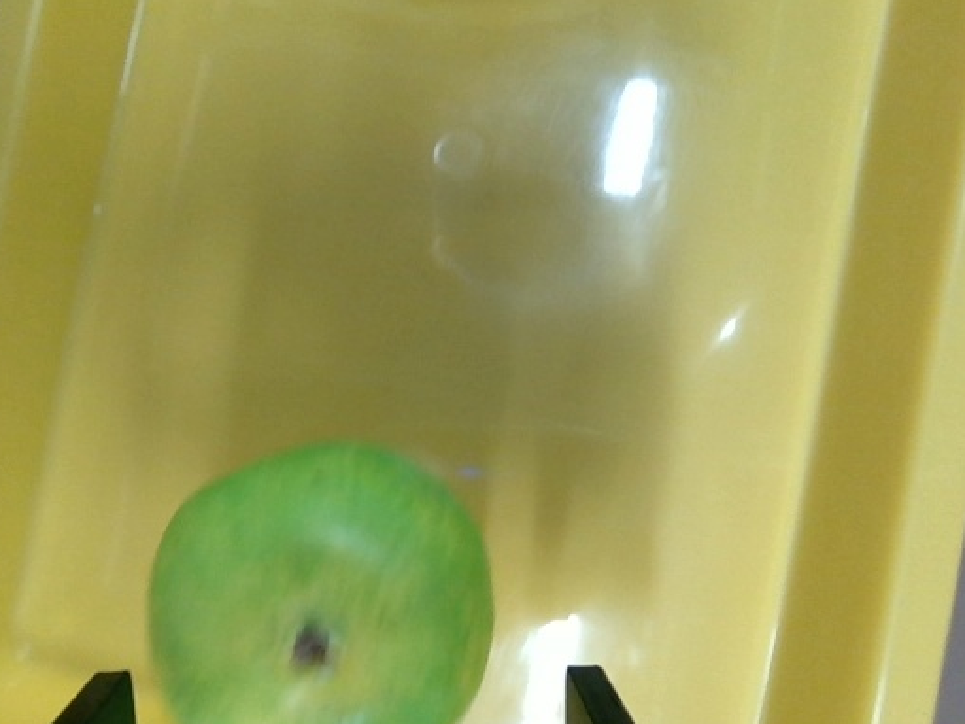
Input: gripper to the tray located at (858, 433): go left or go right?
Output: right
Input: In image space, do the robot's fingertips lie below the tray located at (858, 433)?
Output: yes
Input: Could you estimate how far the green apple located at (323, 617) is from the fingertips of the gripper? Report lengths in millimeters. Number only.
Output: 35
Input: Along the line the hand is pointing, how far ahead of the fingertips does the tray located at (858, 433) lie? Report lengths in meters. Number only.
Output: 0.024
